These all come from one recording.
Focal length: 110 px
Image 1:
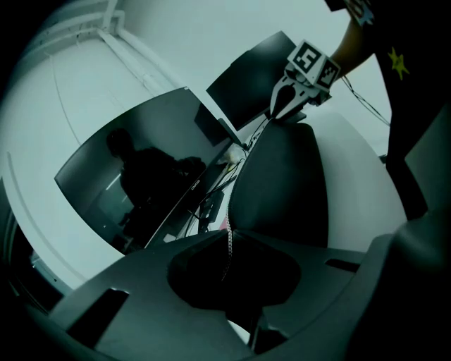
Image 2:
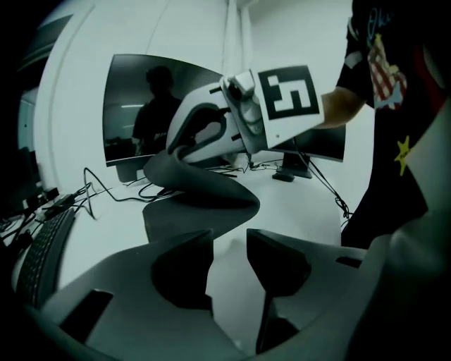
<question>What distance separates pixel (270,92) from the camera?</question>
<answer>Approximately 8.0 cm.</answer>
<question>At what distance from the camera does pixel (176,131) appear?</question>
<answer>Approximately 12.6 cm.</answer>
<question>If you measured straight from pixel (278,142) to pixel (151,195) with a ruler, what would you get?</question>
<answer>Approximately 35.1 cm.</answer>
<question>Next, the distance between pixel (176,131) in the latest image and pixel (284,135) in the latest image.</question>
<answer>Approximately 12.9 cm.</answer>
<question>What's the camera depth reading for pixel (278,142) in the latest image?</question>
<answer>Approximately 9.7 cm.</answer>
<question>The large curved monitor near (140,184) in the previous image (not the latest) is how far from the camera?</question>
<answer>Approximately 25.3 cm.</answer>
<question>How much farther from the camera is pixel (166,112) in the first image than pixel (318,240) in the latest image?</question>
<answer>17.8 cm.</answer>
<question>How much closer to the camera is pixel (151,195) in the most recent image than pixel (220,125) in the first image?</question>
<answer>19.9 cm.</answer>
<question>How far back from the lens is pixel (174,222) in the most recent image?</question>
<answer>Approximately 19.1 cm.</answer>
